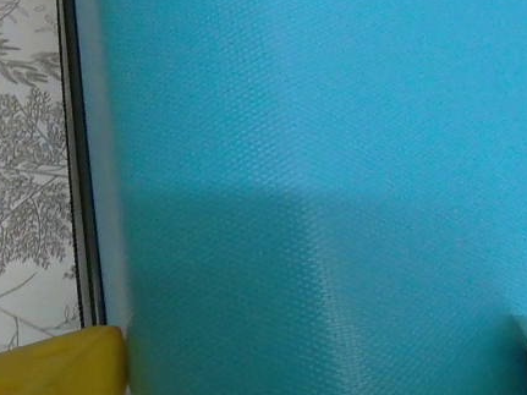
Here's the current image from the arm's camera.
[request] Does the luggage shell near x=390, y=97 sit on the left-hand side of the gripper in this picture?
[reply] No.
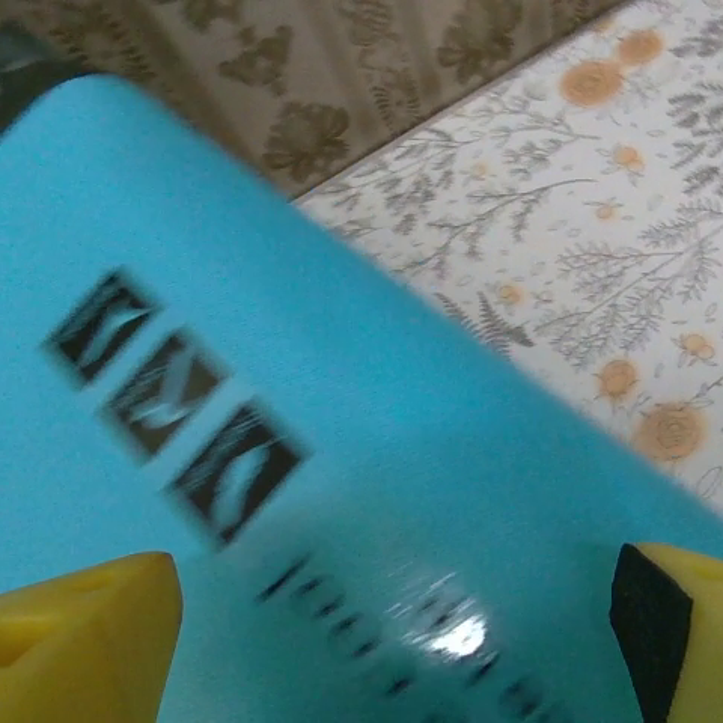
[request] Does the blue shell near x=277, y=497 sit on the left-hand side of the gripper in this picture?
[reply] Yes.
